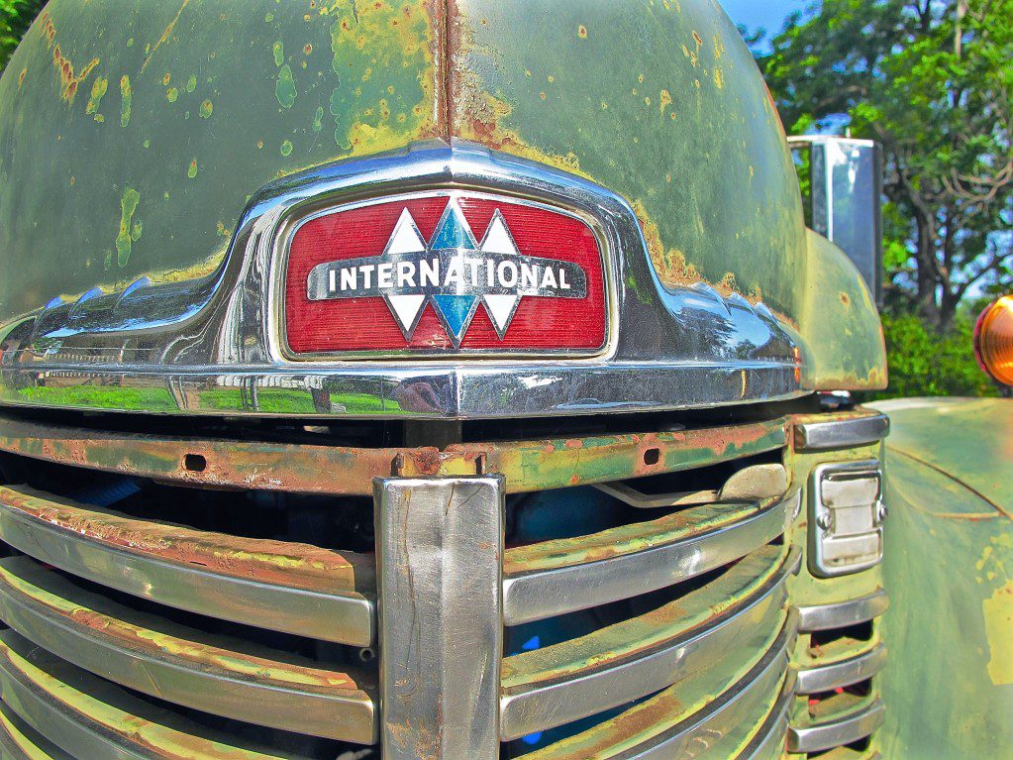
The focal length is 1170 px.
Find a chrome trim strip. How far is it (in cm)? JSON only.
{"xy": [637, 569], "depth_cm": 74.9}
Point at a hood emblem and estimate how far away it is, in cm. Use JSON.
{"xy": [448, 273], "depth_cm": 69.3}
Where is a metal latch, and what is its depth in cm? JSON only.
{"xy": [846, 518], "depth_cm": 98.9}
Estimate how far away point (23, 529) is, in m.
0.836
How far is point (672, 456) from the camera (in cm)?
79.2
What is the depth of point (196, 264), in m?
0.761
